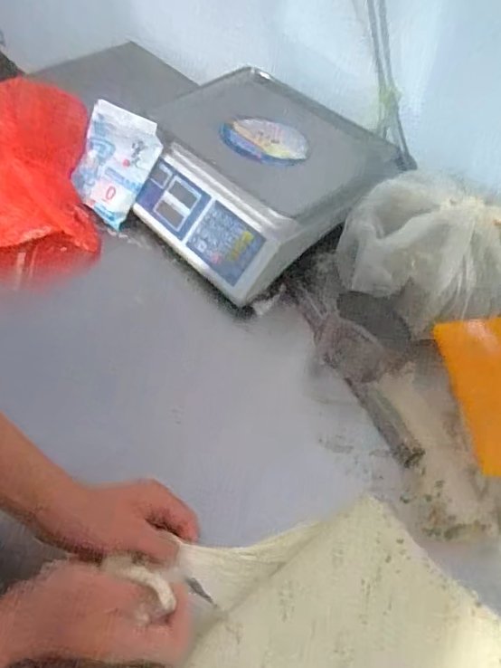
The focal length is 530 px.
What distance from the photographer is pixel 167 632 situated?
423 mm

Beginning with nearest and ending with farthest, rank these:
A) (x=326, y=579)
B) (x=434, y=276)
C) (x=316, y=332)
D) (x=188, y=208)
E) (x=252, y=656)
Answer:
(x=252, y=656) → (x=326, y=579) → (x=434, y=276) → (x=316, y=332) → (x=188, y=208)

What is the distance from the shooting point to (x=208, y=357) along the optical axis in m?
0.71

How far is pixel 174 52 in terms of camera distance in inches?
39.57

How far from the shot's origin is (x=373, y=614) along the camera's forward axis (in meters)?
0.46

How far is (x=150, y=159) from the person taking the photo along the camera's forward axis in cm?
80.9

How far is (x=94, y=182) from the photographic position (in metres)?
0.84

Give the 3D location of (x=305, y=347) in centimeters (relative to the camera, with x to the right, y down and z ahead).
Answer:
(6.9, 1.7, 66.6)

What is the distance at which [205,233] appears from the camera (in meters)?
0.75

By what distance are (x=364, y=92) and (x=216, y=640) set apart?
0.76 m

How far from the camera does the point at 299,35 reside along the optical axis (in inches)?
32.09

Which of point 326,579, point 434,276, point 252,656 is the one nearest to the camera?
point 252,656

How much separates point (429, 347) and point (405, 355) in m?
0.03

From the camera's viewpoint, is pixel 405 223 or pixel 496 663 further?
pixel 405 223

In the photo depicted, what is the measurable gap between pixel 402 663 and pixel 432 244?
413 mm

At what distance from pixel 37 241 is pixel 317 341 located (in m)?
0.45

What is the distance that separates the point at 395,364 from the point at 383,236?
0.15 meters

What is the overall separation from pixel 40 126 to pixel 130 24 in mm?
337

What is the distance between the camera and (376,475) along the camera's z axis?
581 millimetres

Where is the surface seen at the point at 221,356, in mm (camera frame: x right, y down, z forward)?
(-39, 30, 708)

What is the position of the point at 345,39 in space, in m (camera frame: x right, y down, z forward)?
(0.138, -0.429, 0.770)

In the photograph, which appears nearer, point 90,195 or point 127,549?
point 127,549
